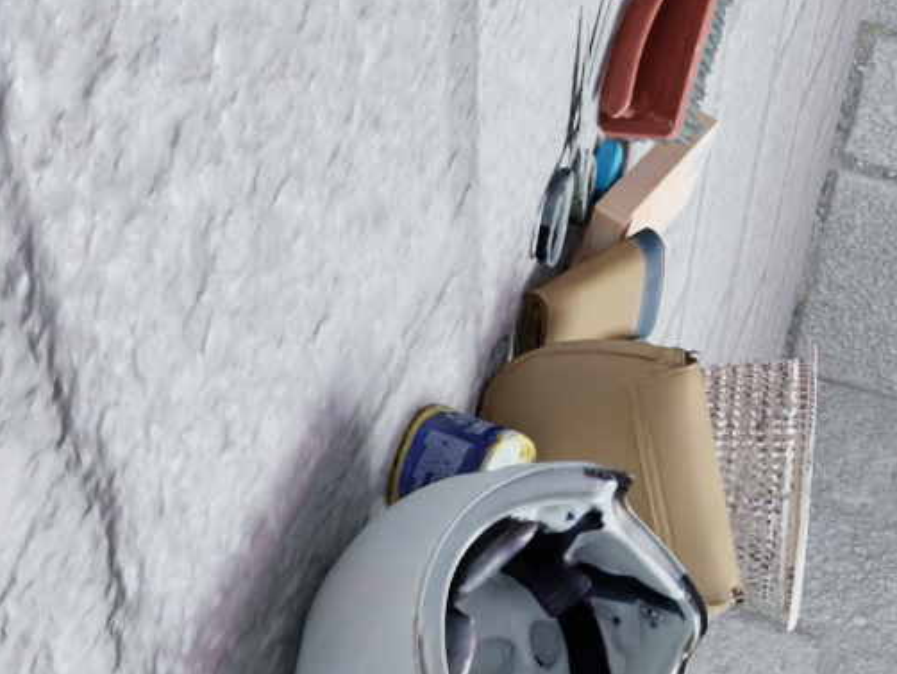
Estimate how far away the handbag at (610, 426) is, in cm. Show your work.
Edge pixels: (485, 386), (737, 598)
Actual span ~ 21.0 cm
Apparent span = sqrt((737 - 485)**2 + (598 - 386)**2) = 329 px
Focal length ~ 1640 px
Distance = focal length * actual span / apparent span = 1640 * 21.0 / 329 = 104.7 cm
